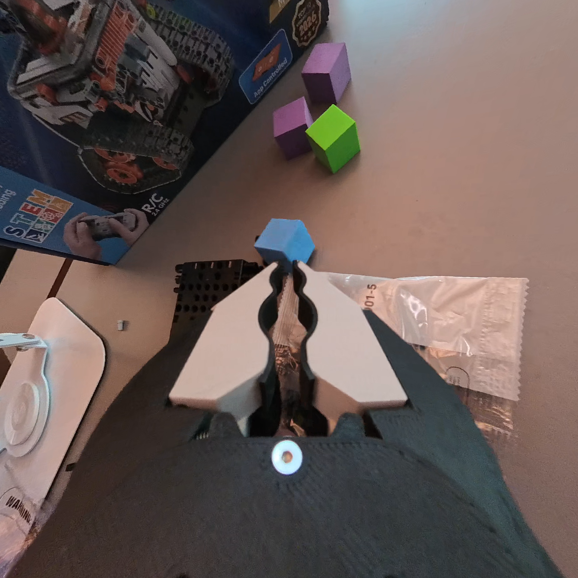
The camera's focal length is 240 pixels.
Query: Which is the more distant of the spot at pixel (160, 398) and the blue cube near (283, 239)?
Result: The blue cube near (283, 239)
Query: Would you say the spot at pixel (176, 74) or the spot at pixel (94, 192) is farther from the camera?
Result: The spot at pixel (94, 192)
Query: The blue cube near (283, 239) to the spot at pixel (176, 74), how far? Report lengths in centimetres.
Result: Roughly 14.9 cm
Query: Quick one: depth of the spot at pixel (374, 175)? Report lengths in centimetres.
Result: Roughly 16.6 cm
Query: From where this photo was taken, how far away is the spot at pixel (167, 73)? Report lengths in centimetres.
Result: Roughly 17.1 cm
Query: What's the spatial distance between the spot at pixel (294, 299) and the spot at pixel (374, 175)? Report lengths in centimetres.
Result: Roughly 10.1 cm
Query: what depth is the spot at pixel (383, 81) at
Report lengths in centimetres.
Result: Roughly 17.9 cm
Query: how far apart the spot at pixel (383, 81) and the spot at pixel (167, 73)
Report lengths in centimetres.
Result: Roughly 15.5 cm
